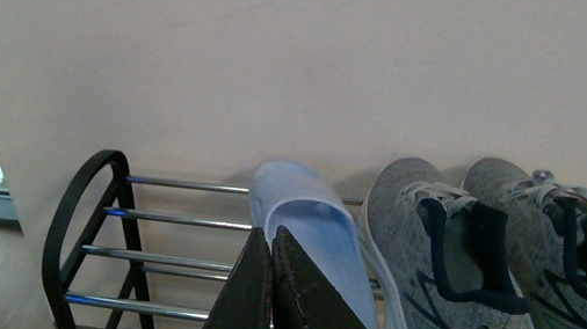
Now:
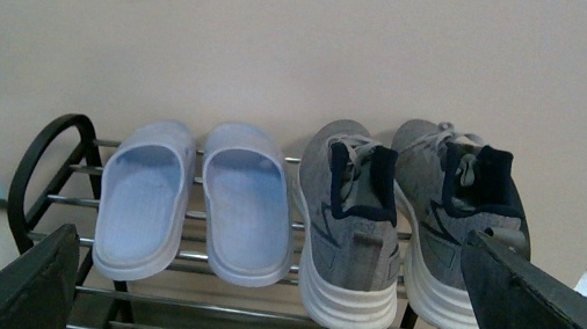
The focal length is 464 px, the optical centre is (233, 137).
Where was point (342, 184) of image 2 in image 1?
moved
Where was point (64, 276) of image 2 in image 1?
on the gripper
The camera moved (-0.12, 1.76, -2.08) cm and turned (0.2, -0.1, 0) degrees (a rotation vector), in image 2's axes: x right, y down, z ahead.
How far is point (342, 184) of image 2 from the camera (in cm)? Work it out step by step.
Match in image 1: it moved, so can't triangulate
Estimated depth ≈ 37.9 cm
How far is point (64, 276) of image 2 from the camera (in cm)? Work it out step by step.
Match in image 1: it moves with the camera, so can't triangulate
Estimated depth ≈ 9.2 cm
